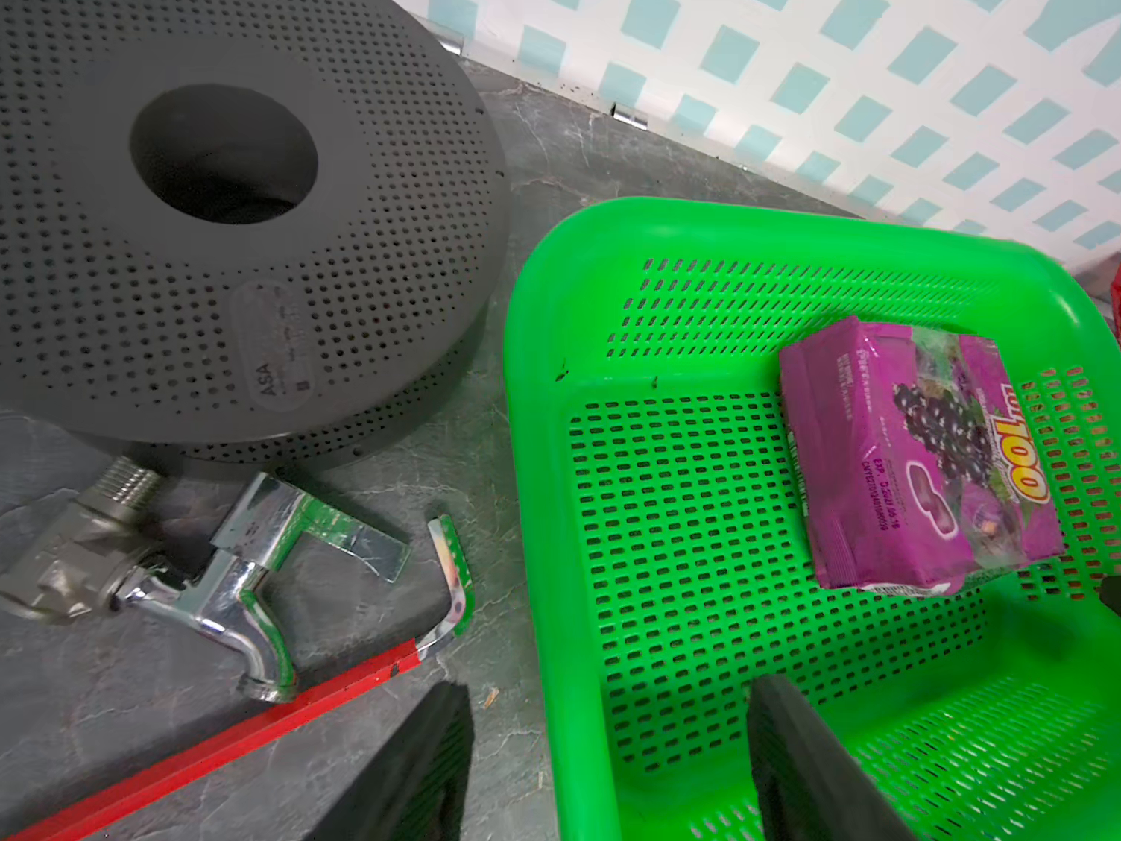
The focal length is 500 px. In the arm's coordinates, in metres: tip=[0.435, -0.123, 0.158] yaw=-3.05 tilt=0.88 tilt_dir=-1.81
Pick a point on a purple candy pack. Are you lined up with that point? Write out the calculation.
Purple candy pack: at (931, 511)
Where the gripper would land if lowered straight down: (532, 682)
Error right in the picture ≈ 0.213 m
Error up in the picture ≈ 0.065 m
Picture right, in the arm's axes = (cos(yaw), sin(yaw)) = (cos(-3.05), sin(-3.05)) = (-0.996, -0.091)
Picture up, in the arm's axes = (-sin(yaw), cos(yaw)) = (0.091, -0.996)
Move = error right × picture right + error up × picture up = 0.213 × (-0.996, -0.091) + 0.065 × (0.091, -0.996) = (-0.206, -0.084) m
New position = tip + move = (0.435, -0.123) + (-0.206, -0.084) = (0.229, -0.207) m
Length of the move = √((-0.206)² + (-0.084)²) = 0.222 m
Lined up (within 0.02 m)? 0.222 ≥ 0.02, so no
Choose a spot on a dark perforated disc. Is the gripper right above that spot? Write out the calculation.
Dark perforated disc: at (225, 271)
Where the gripper would land if lowered straight down: (532, 682)
Error right in the picture ≈ -0.106 m
Error up in the picture ≈ 0.119 m
Picture right, in the arm's axes = (cos(yaw), sin(yaw)) = (cos(-3.05), sin(-3.05)) = (-0.996, -0.091)
Picture up, in the arm's axes = (-sin(yaw), cos(yaw)) = (0.091, -0.996)
Move = error right × picture right + error up × picture up = -0.106 × (-0.996, -0.091) + 0.119 × (0.091, -0.996) = (0.116, -0.109) m
New position = tip + move = (0.435, -0.123) + (0.116, -0.109) = (0.551, -0.232) m
Length of the move = √(0.116² + (-0.109)²) = 0.159 m
Lined up (within 0.02 m)? 0.159 ≥ 0.02, so no
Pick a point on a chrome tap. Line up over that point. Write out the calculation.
Chrome tap: at (91, 567)
Where the gripper would land if lowered straight down: (532, 682)
Error right in the picture ≈ -0.138 m
Error up in the picture ≈ 0.032 m
Picture right, in the arm's axes = (cos(yaw), sin(yaw)) = (cos(-3.05), sin(-3.05)) = (-0.996, -0.091)
Picture up, in the arm's axes = (-sin(yaw), cos(yaw)) = (0.091, -0.996)
Move = error right × picture right + error up × picture up = -0.138 × (-0.996, -0.091) + 0.032 × (0.091, -0.996) = (0.140, -0.019) m
New position = tip + move = (0.435, -0.123) + (0.140, -0.019) = (0.575, -0.142) m
Length of the move = √(0.140² + (-0.019)²) = 0.141 m
Lined up before the move (within 0.02 m)? 0.141 ≥ 0.02, so no
